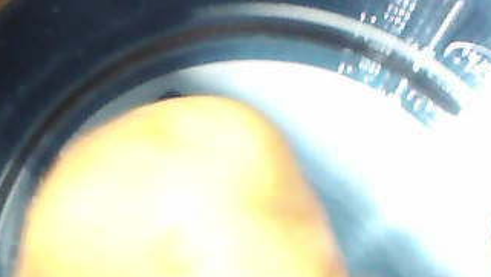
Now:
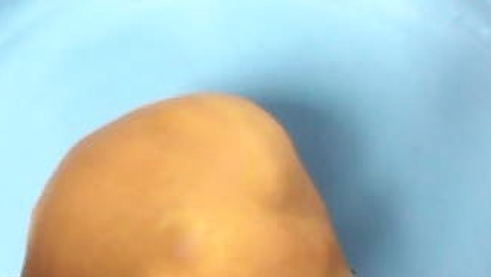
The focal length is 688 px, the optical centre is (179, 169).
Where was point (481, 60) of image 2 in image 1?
out of view
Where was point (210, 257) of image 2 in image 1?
moved
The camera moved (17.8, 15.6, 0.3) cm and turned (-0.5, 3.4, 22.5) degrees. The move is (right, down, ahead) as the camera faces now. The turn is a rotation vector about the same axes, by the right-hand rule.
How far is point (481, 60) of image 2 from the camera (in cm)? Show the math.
Same point in image 1: out of view, so can't triangulate
Estimated depth ≈ 15.3 cm
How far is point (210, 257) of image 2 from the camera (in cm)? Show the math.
Same point in image 1: it moved, so can't triangulate
Estimated depth ≈ 9.4 cm
